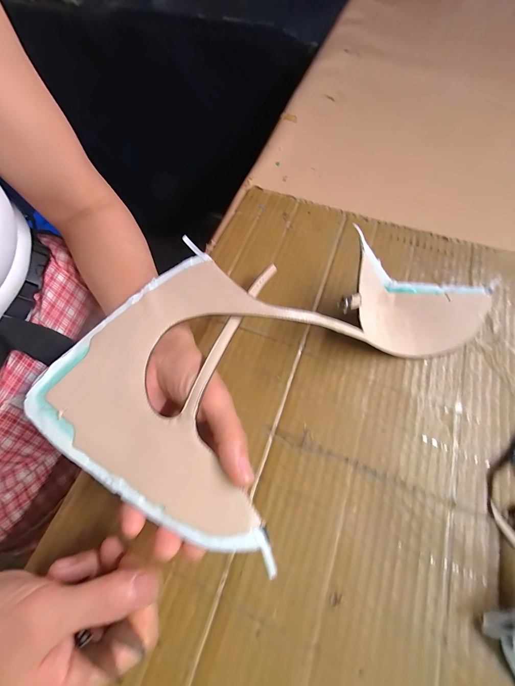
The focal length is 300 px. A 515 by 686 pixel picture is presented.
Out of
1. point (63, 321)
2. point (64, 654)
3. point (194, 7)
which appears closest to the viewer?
point (64, 654)

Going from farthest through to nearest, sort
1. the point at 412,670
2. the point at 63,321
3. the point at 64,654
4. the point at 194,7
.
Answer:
the point at 194,7, the point at 63,321, the point at 412,670, the point at 64,654

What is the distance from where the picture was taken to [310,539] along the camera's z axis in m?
0.226

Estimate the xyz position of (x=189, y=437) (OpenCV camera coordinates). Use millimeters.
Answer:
(-43, 59, 189)

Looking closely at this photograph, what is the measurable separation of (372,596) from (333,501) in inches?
2.49

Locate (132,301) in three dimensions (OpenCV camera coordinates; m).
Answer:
(-0.102, -0.034, 0.244)

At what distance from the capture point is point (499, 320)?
0.303m

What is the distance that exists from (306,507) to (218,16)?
0.983 meters

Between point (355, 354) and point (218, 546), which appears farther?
point (355, 354)

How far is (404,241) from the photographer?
0.357 m

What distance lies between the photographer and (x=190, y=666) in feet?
0.645

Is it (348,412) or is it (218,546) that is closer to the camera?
(218,546)

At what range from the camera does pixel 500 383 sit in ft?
0.918

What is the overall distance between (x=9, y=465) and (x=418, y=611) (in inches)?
14.21

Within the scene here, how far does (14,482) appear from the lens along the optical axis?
0.978 feet

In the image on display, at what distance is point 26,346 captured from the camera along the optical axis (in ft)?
0.878

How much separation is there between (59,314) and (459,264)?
0.429 meters

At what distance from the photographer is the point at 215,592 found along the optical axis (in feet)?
0.696

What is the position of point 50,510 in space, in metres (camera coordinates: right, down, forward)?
(-0.214, 0.173, 0.309)

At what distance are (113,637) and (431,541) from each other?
0.217 metres

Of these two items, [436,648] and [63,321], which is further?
[63,321]

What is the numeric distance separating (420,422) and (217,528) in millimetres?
193

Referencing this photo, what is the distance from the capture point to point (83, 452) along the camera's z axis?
0.195m
